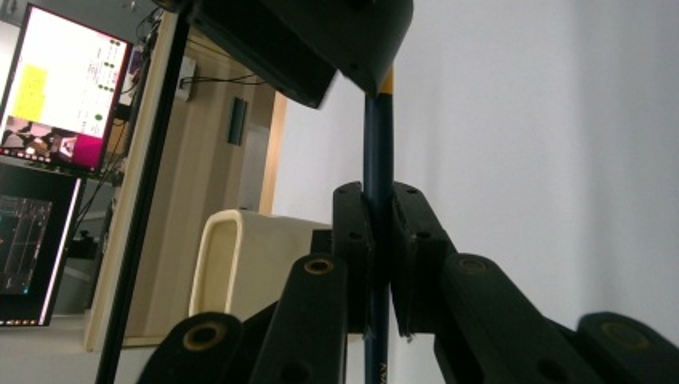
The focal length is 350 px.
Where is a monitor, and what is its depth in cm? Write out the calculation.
Location: (69, 63)
Edge pixels: (43, 162), (80, 24)
Apparent size = sqrt((80 - 43)^2 + (162 - 24)^2) = 143 px
Real size ≈ 58.5 cm
Distance from the camera = focal length * real size / apparent size = 350 * 58.5 / 143 = 143.2 cm
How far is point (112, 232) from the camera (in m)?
1.20
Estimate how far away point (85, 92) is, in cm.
144.9
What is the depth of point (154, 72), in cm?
129.3
